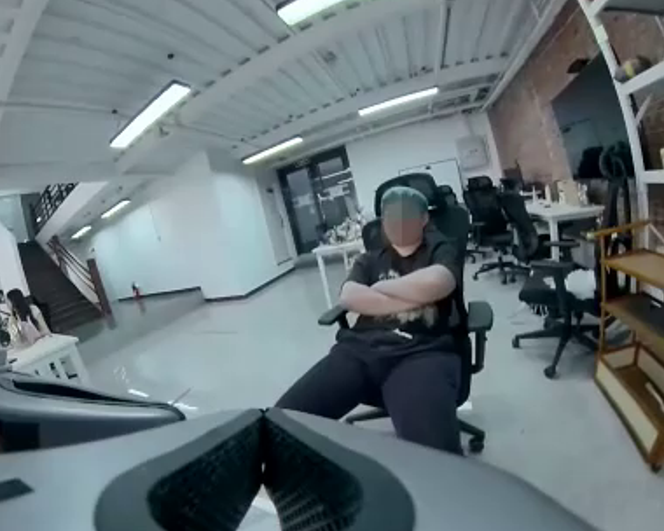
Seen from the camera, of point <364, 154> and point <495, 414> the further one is point <364, 154>.
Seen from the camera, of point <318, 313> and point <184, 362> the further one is point <318, 313>.
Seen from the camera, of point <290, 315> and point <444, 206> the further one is point <290, 315>.
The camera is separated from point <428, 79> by 3.58 m.
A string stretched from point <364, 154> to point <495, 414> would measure 4.88 m.
